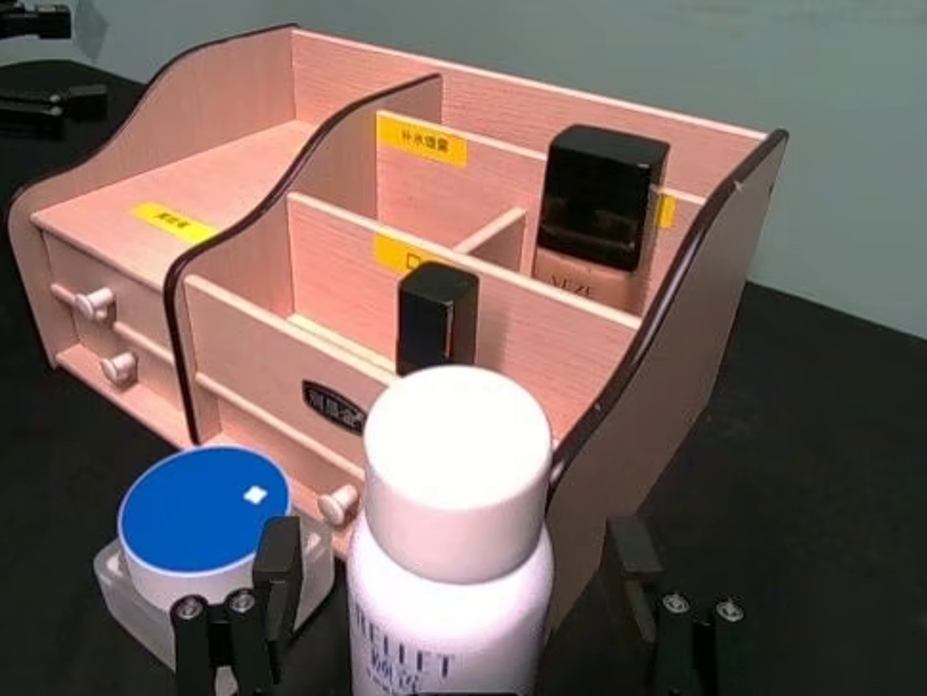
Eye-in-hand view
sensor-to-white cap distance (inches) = 5
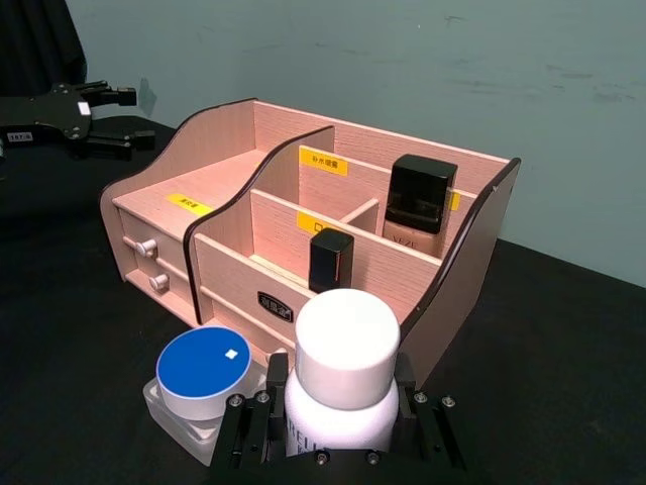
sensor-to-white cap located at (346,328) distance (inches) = 5
